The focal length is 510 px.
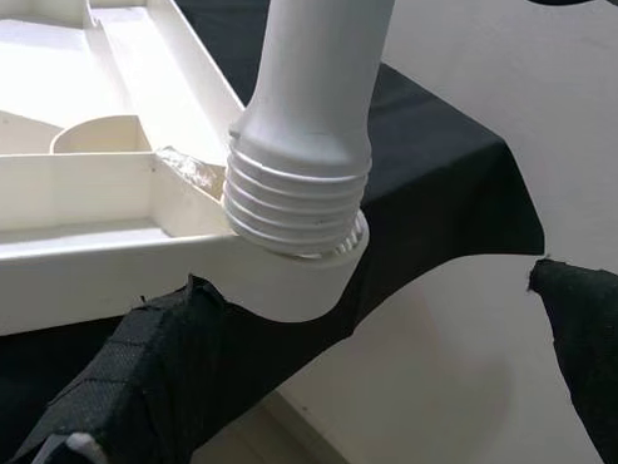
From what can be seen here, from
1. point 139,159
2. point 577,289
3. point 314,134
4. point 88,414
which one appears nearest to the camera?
point 88,414

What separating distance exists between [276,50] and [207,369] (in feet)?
0.33

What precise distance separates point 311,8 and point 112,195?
124 millimetres

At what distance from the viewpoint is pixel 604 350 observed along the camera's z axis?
7.6cm

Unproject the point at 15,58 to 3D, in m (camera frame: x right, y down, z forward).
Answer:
(-0.177, -0.105, 0.321)

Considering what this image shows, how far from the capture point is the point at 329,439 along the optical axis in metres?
0.87

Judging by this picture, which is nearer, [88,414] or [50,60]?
[88,414]

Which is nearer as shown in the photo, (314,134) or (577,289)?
(577,289)

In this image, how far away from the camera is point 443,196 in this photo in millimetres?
375

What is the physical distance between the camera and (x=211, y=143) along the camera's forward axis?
0.964 feet

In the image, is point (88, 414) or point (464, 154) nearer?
point (88, 414)

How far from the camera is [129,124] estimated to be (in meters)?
0.25

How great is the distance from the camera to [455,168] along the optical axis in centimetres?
37.9

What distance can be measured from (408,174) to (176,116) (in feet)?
0.49

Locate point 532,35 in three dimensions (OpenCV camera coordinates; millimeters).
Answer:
(205, -180, 451)

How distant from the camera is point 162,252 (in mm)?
179

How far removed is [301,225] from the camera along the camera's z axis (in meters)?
0.18

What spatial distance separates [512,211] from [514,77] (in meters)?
0.13

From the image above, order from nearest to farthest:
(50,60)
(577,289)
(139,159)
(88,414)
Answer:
(88,414)
(577,289)
(139,159)
(50,60)

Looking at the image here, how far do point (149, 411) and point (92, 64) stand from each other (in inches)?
12.54

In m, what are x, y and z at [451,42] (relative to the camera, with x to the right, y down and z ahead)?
(0.143, -0.190, 0.498)

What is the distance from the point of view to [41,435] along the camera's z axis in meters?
0.06

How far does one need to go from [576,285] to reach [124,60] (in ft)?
1.07
